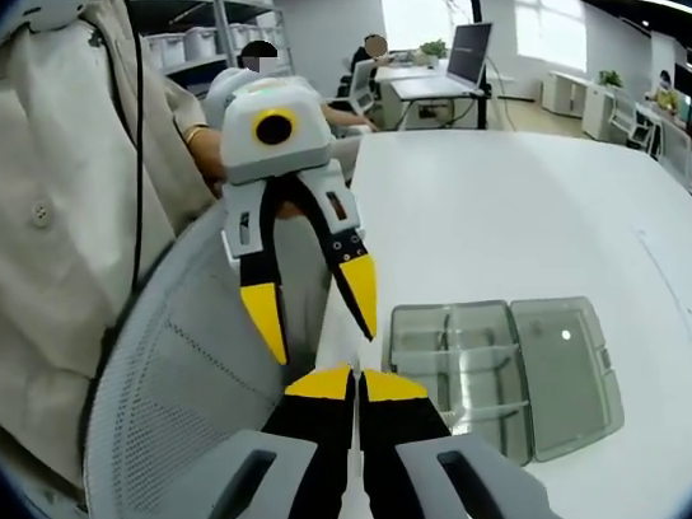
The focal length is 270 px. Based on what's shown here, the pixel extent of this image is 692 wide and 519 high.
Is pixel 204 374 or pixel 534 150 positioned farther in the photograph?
pixel 534 150

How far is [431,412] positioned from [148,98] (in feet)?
1.102

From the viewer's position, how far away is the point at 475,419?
195 millimetres

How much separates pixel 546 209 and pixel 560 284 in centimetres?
17.6

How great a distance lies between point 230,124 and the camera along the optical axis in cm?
13.9

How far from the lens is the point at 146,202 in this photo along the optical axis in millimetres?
185

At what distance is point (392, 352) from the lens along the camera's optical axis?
0.700 ft

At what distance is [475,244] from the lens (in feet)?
1.146

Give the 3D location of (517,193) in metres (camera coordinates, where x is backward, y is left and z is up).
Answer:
(-0.415, -0.316, 0.119)

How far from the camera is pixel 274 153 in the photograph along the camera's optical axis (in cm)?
16.2

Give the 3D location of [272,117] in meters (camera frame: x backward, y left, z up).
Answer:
(-0.139, 0.044, 0.083)

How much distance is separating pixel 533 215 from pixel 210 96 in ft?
1.536

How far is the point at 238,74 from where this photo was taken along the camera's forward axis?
0.476 feet

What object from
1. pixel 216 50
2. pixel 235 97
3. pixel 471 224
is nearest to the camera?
pixel 235 97

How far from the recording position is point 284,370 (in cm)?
29.3

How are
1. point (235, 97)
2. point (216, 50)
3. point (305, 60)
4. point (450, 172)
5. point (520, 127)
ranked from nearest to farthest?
1. point (235, 97)
2. point (450, 172)
3. point (216, 50)
4. point (520, 127)
5. point (305, 60)

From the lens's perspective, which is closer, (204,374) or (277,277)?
(277,277)

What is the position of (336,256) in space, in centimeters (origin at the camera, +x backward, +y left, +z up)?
(-16.3, 0.6, 0.2)

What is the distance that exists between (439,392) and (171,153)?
35.4cm

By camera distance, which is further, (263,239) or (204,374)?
(204,374)

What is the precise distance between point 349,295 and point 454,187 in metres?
0.391

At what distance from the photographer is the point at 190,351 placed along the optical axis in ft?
0.657

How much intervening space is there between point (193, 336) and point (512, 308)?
304 mm
